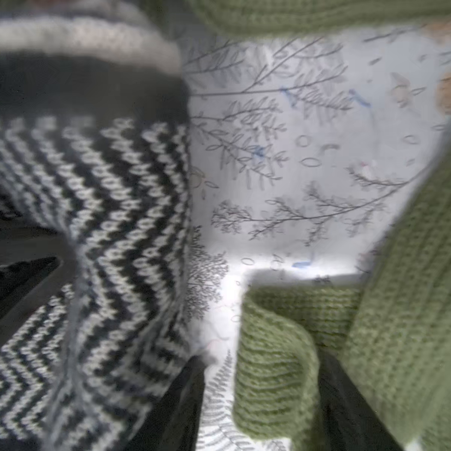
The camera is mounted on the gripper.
Only counting the approach direction, the green knitted scarf at (426, 339) is forward of the fingertip plane by 3.2 cm.
The lateral move that lines the hand up with the fabric at (45, 102) is 6.0 cm left.
Measured from the camera, the fabric at (45, 102) is 6.9 cm away.
Laterally, the green knitted scarf at (426, 339) lies away from the gripper tips by 8.6 cm right.
Seen from the wrist camera, the fabric at (45, 102) sits off the gripper axis vertically, at 8.5 cm up.
